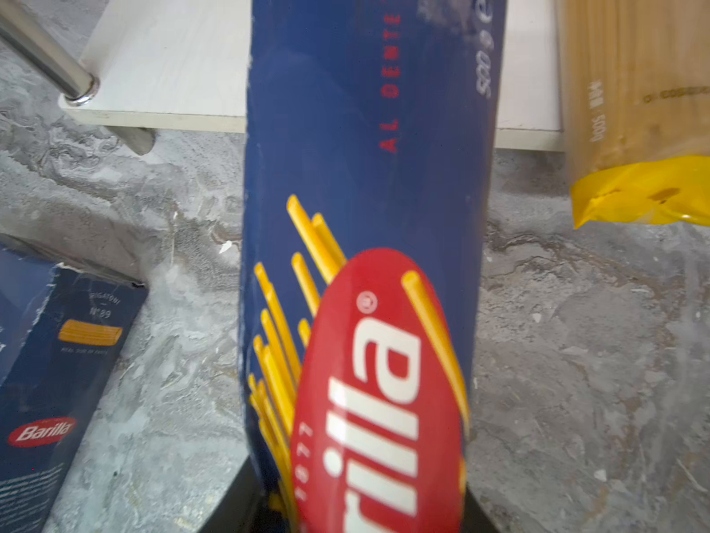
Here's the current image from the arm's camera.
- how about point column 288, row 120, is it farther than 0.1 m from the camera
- No.
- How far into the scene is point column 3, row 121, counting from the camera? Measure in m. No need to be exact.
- It's about 0.32 m away.
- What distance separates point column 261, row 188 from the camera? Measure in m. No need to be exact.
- Maybe 0.07 m.
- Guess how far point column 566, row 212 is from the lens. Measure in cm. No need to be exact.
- About 22 cm from the camera.
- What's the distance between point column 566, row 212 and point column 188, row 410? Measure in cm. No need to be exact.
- 31 cm
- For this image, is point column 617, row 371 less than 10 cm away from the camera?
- No.
